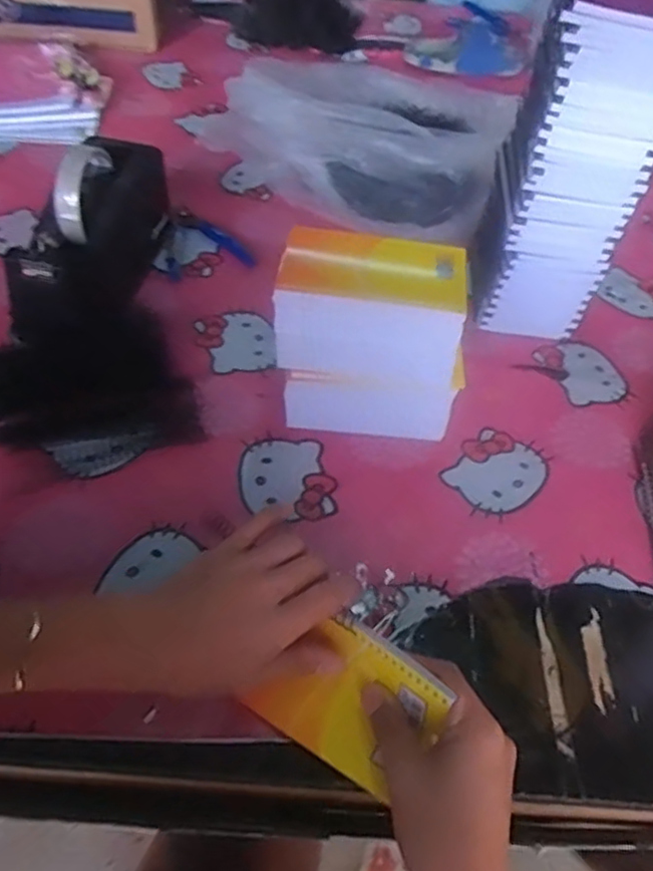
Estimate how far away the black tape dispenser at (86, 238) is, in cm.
60.5
